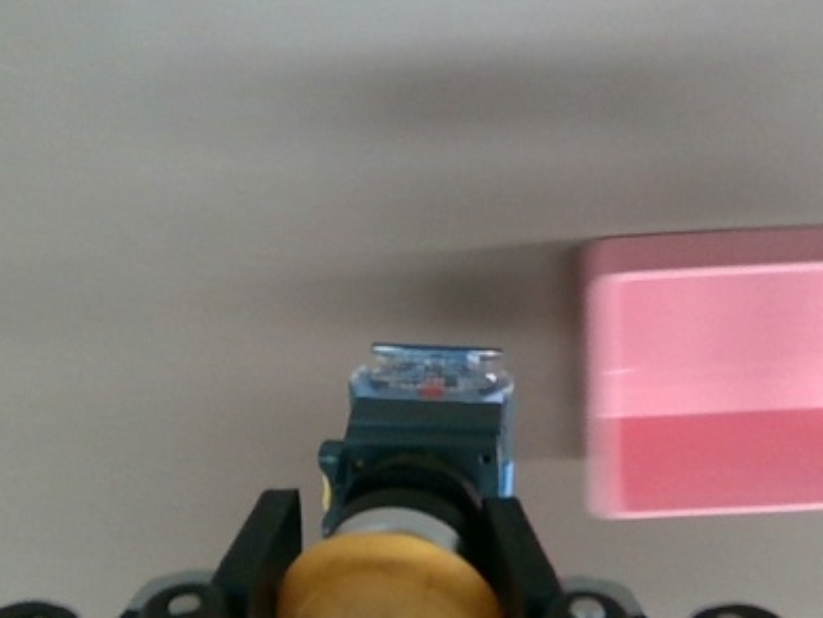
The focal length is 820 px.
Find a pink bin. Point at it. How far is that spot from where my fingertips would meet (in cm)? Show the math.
Where the fingertips would meet: at (398, 542), depth ≈ 16.4 cm
Pink bin: at (779, 368), depth ≈ 39.6 cm
Ahead = object depth - fingertip depth = 39.6 - 16.4 = 23.2 cm
Right of the fingertips ≈ 16.9 cm
Down from the fingertips ≈ 0.1 cm
Distance = √(ahead² + right² + down²) = √(23.2² + 16.9² + 0.1²) = 28.7 cm
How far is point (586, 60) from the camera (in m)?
0.35
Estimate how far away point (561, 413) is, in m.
0.40
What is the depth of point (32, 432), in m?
0.41
